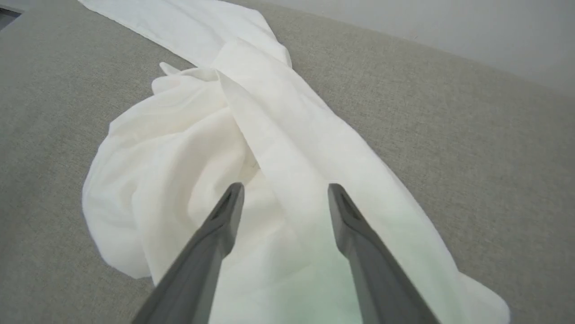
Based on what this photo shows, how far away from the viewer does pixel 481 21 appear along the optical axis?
0.320 m

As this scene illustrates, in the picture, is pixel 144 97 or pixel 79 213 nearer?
pixel 79 213

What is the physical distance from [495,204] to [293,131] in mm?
161

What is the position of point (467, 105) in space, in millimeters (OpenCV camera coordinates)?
(164, -67, 198)

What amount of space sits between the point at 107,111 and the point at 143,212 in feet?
0.510

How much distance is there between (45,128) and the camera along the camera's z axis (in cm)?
20.8

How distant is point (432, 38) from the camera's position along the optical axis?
0.369 metres

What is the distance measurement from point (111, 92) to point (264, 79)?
16.1 cm

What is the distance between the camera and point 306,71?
0.220 m

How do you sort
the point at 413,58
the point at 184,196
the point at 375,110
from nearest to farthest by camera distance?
the point at 184,196 < the point at 375,110 < the point at 413,58

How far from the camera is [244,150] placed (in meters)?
0.162

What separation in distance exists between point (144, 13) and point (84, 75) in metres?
0.124

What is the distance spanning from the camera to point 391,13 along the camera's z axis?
0.367 meters

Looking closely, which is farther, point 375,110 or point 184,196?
point 375,110

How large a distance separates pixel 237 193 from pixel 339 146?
0.323ft

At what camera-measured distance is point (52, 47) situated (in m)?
0.268

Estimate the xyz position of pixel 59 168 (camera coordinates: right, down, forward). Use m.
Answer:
(-0.205, -0.008, 0.188)

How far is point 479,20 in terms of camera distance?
1.048 feet

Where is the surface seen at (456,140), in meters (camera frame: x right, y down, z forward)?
(0.140, -0.031, 0.182)

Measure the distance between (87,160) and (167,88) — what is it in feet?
0.316

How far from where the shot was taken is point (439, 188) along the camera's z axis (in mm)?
165

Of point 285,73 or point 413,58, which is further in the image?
point 413,58

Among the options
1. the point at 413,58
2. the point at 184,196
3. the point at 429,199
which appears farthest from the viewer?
the point at 413,58
